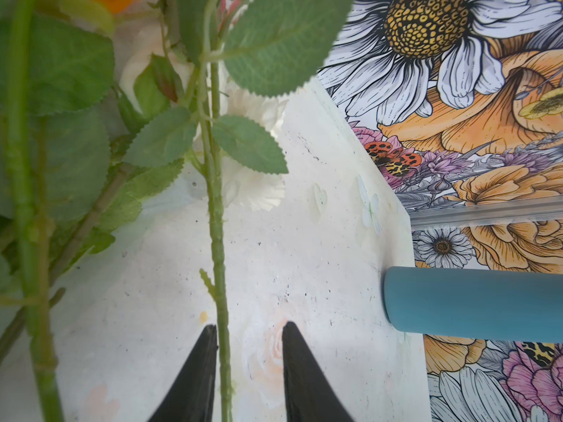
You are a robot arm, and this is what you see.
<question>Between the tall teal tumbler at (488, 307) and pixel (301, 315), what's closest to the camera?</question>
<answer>pixel (301, 315)</answer>
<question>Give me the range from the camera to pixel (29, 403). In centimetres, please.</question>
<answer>about 7.8 centimetres</answer>
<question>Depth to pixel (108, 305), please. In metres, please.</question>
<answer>about 0.103 metres</answer>
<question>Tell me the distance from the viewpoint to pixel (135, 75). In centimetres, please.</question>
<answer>about 9.0 centimetres</answer>
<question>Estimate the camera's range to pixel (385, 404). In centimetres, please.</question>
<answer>about 36.6 centimetres</answer>
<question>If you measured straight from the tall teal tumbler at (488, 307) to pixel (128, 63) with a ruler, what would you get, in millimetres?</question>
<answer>about 458 millimetres</answer>
